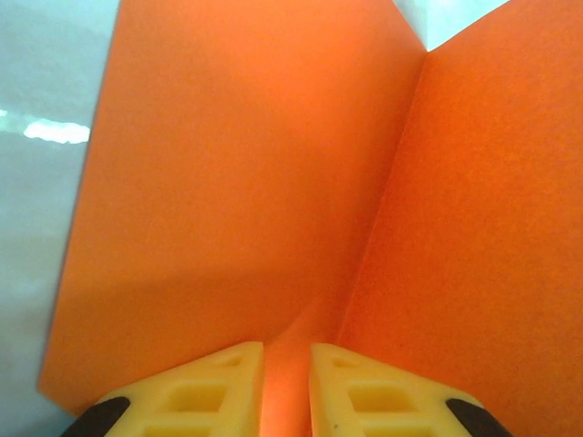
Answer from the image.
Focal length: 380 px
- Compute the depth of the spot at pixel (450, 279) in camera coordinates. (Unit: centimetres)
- 8 centimeters
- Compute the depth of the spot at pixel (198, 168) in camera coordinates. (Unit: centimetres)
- 7 centimeters
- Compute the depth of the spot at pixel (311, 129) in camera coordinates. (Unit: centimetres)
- 9 centimeters
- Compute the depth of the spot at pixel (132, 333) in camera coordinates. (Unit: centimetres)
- 6 centimeters
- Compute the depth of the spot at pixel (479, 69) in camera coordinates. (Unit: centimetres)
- 10 centimeters
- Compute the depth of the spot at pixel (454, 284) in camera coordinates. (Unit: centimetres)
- 8 centimeters
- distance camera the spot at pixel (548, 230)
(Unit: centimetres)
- 7 centimeters
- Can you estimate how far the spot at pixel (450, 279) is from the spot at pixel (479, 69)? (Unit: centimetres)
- 5 centimeters
